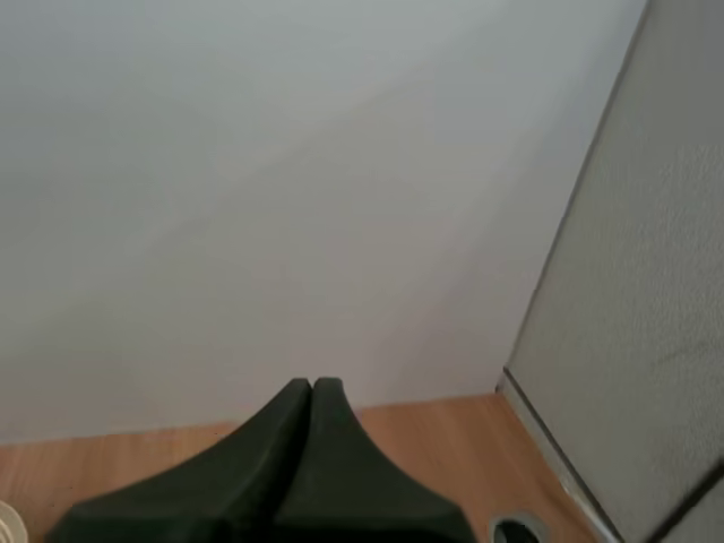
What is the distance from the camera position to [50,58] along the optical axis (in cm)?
32.6

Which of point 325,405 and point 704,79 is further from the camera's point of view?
point 704,79

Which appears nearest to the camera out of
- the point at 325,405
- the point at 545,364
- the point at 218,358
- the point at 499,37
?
the point at 325,405

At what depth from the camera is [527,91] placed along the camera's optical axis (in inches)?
17.01

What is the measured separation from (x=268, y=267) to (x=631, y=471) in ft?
1.485

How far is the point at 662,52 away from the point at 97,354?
0.660m

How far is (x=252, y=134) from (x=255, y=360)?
0.289m

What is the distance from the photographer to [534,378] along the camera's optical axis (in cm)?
62.2

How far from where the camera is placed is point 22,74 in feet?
1.076

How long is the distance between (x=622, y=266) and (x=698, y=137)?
0.140 meters

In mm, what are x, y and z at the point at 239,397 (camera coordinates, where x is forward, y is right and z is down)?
(590, -169, 164)

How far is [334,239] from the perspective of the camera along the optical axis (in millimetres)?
479

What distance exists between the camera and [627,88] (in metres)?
0.440

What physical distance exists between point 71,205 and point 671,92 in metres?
0.557

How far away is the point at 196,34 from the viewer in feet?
1.114

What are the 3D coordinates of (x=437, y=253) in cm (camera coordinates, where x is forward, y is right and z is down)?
(52.3, 8.6, -2.6)

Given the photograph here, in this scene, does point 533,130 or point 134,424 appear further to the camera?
point 134,424

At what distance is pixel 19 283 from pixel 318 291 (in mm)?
298

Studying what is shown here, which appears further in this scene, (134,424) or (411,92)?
(134,424)

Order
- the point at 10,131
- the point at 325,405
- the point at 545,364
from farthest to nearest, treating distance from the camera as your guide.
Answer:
the point at 545,364 → the point at 10,131 → the point at 325,405

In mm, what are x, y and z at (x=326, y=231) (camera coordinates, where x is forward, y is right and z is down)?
(471, -41, -48)

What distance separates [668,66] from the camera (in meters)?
0.400

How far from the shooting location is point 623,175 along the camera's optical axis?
453mm
